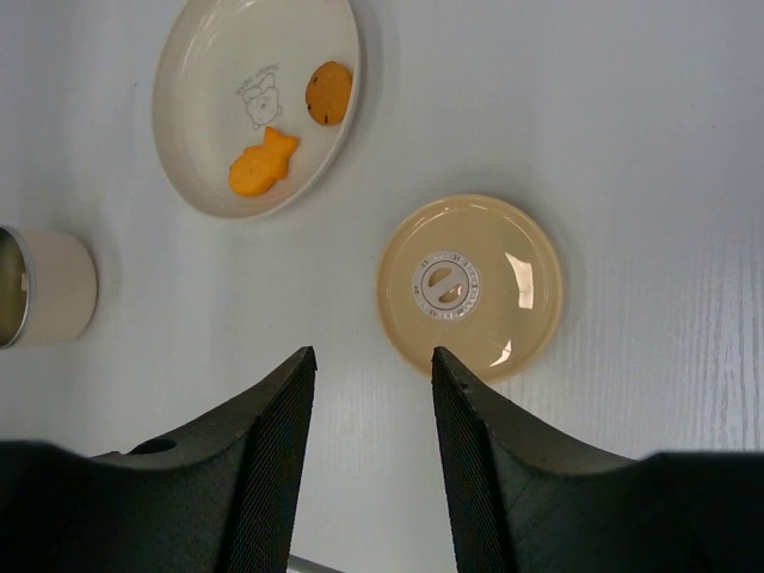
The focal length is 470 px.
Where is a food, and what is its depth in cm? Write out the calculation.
Location: (327, 92)
Edge pixels: (321, 123), (334, 62)
Size in pixels = sqrt((334 - 321)^2 + (123 - 62)^2) = 62 px
Actual size ≈ 4.2 cm
Depth = focal length * actual size / size in pixels = 470 * 4.2 / 62 = 31.8 cm
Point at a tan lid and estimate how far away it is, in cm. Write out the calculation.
Location: (470, 277)
Edge pixels: (377, 274), (562, 299)
Size in pixels = sqrt((562 - 377)^2 + (299 - 274)^2) = 187 px
Actual size ≈ 11.5 cm
Depth = focal length * actual size / size in pixels = 470 * 11.5 / 187 = 28.9 cm
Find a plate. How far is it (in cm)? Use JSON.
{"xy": [240, 60], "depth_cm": 37.1}
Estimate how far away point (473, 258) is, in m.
0.280
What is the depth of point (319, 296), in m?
0.343
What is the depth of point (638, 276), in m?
0.251
